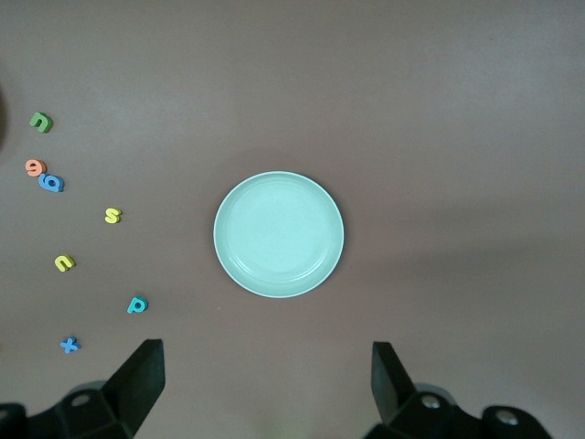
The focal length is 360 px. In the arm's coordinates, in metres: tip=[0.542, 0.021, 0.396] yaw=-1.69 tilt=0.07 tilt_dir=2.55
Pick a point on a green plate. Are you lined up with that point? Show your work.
Green plate: pixel (279, 234)
Where the gripper would land: (293, 214)
Offset right in the image ≈ -0.023 m
Offset up in the image ≈ -0.033 m
Image right, in the arm's axes = (cos(yaw), sin(yaw)) = (cos(-1.69), sin(-1.69)) = (-0.119, -0.993)
Image up, in the arm's axes = (-sin(yaw), cos(yaw)) = (0.993, -0.119)
Move = offset right × image right + offset up × image up = -0.023 × (-0.119, -0.993) + (-0.033) × (0.993, -0.119) = (-0.030, 0.027) m
Goal = tip + move = (0.542, 0.021) + (-0.030, 0.027) = (0.512, 0.048) m
Distance to move = √((-0.030)² + 0.027²) = 0.040 m
Lined up (within 0.02 m)? 0.040 ≥ 0.02, so no
